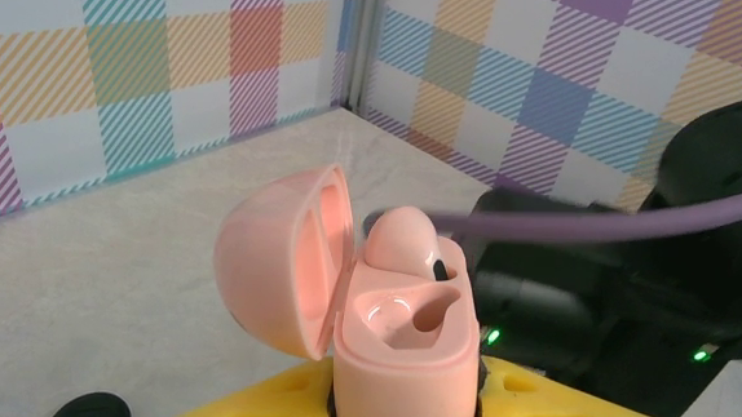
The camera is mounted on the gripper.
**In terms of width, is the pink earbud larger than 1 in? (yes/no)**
no

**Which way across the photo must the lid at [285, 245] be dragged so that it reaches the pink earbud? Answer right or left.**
right

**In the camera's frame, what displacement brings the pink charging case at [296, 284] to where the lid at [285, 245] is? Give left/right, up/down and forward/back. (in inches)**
0.1 in left, then 0.2 in up, then 0.0 in back

